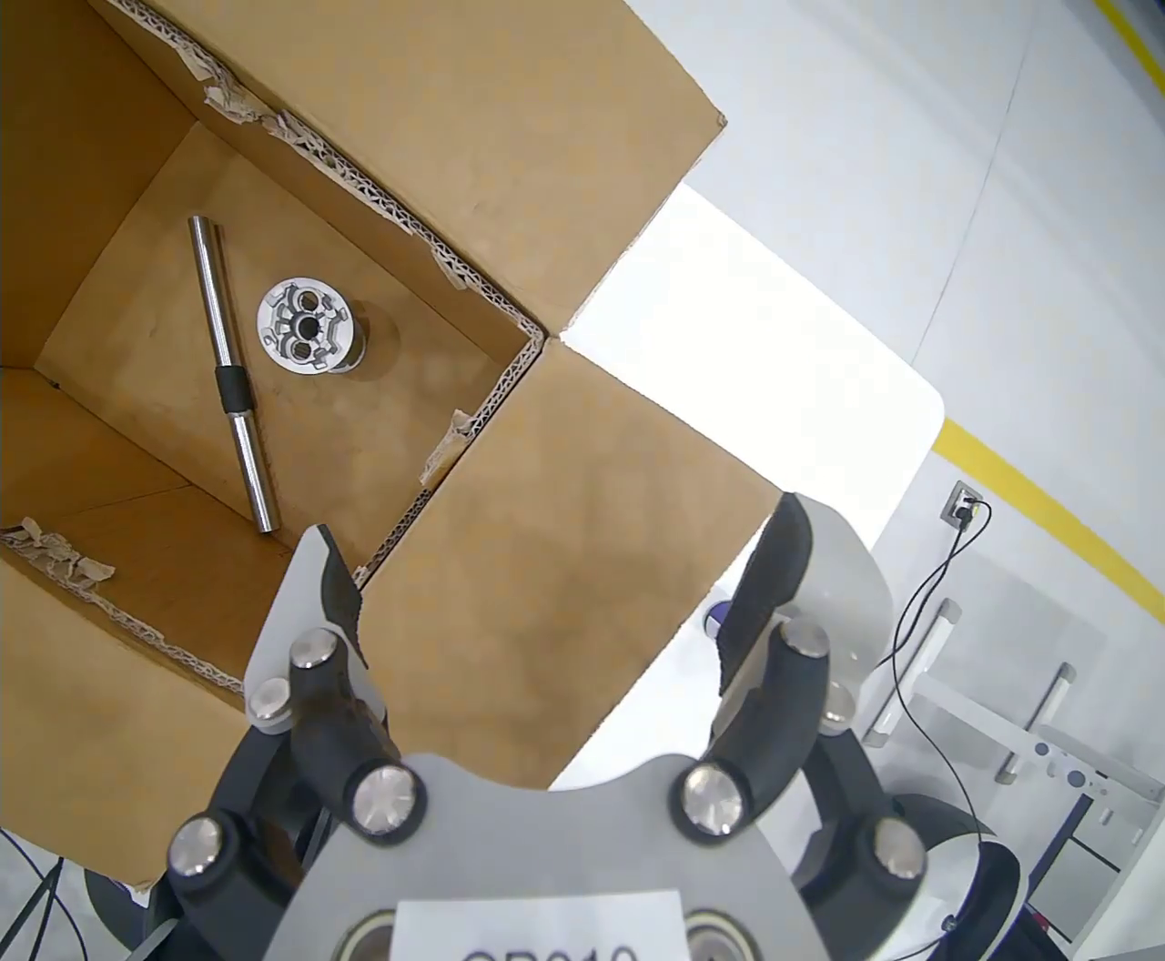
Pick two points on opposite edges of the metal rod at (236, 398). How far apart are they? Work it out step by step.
Actual span ≈ 23.2 cm
Edge pixels: (198, 216), (265, 533)
Span in the image = √((265 − 198)² + (533 − 216)²) = 324 px
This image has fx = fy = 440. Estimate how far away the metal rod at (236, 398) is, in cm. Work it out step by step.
Distance from the camera = focal length × actual span ÷ span in the image = 440 × 23.2 ÷ 324 = 31.5 cm
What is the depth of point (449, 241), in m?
0.191
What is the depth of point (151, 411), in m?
0.312
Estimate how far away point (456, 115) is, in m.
0.176
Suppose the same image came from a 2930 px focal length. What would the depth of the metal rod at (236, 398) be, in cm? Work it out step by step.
Distance from the camera = focal length × actual span ÷ span in the image = 2930 × 23.2 ÷ 324 = 209.8 cm
